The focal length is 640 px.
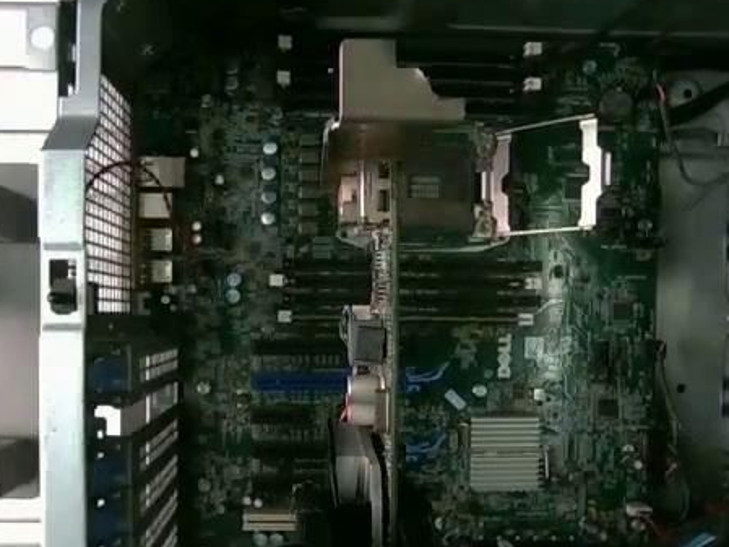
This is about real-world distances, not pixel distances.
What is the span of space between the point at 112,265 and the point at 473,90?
0.753ft

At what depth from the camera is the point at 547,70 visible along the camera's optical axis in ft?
1.28

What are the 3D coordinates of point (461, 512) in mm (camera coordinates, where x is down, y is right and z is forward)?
(143, 59, 377)

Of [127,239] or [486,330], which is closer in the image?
[127,239]

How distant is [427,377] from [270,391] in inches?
3.70

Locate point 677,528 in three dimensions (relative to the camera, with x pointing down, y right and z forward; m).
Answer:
(0.154, 0.189, 0.384)

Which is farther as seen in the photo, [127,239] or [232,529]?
[232,529]

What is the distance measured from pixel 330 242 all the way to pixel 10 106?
0.716 ft

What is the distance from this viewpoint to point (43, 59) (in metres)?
0.24

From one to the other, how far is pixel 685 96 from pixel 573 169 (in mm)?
92

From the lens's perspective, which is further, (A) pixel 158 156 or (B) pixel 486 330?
(B) pixel 486 330

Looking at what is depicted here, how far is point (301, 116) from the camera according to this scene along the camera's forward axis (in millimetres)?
383

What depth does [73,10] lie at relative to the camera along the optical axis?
0.814 ft

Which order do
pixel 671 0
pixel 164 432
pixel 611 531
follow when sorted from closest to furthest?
pixel 164 432, pixel 671 0, pixel 611 531

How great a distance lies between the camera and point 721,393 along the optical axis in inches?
16.11

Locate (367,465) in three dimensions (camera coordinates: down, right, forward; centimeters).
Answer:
(4.3, 0.1, 14.0)

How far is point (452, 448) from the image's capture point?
0.38m

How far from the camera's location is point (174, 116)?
0.38m

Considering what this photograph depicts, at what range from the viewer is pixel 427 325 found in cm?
38.2

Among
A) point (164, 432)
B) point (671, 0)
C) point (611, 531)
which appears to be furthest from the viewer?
point (611, 531)

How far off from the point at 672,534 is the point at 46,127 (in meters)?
0.46

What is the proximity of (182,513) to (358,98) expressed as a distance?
1.047 ft

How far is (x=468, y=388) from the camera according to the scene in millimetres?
382
